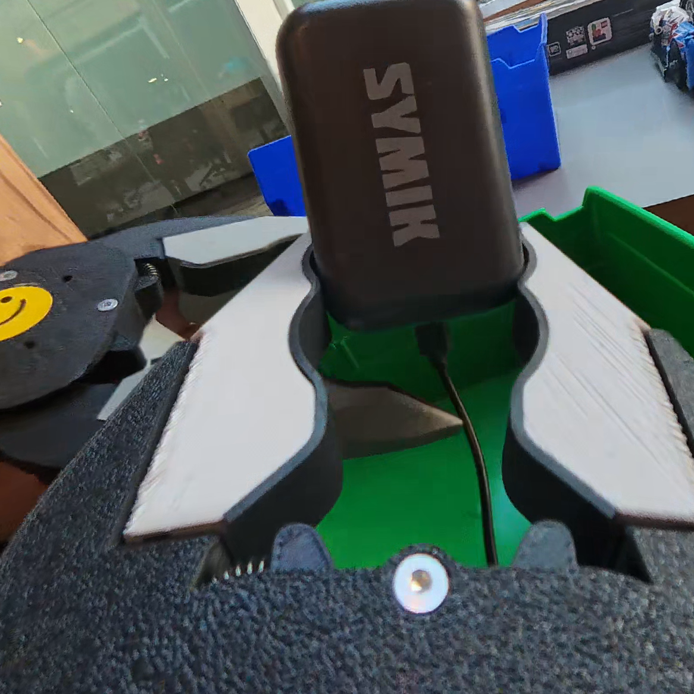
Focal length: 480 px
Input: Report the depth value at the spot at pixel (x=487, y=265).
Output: It's about 10.0 cm away.
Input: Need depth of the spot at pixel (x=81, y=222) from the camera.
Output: 382.3 cm.
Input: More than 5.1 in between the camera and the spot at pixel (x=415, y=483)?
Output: Yes.
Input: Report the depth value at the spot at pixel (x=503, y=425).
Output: About 30.0 cm from the camera.
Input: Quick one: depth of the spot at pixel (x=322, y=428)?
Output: Somewhere near 7.7 cm.
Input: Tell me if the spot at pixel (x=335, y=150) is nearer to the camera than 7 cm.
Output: No.
